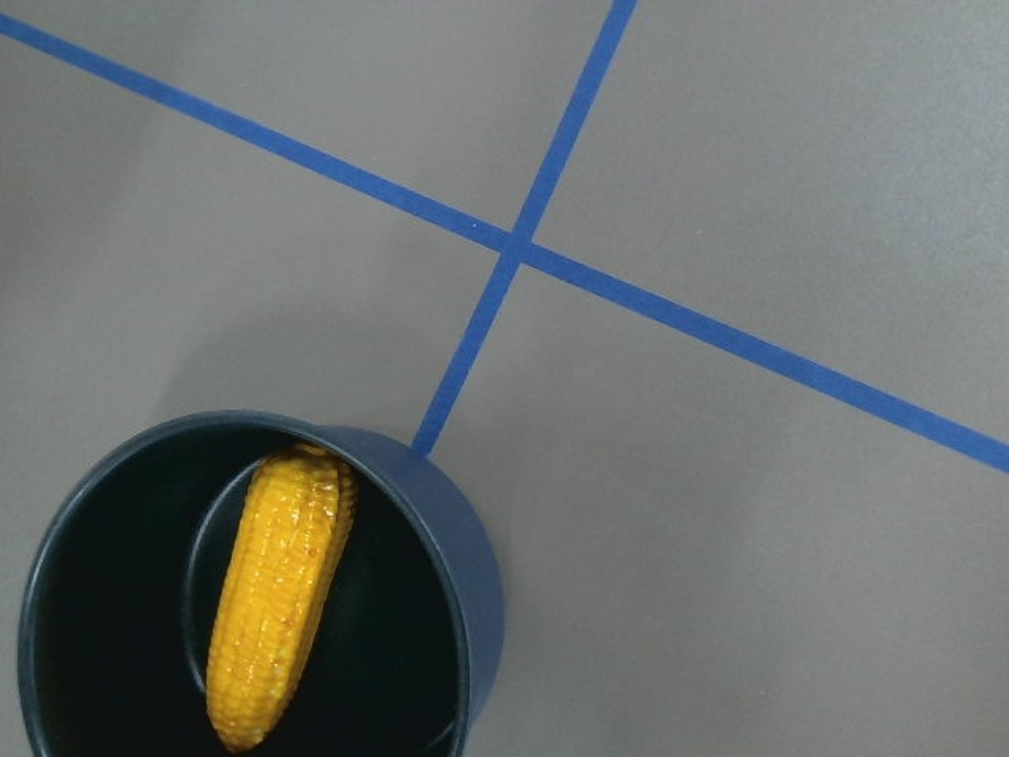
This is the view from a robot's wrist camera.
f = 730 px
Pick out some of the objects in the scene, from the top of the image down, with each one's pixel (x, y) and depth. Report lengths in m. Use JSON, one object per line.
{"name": "yellow corn cob", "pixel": [297, 518], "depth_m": 0.311}
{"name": "dark blue pot", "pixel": [119, 606], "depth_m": 0.311}

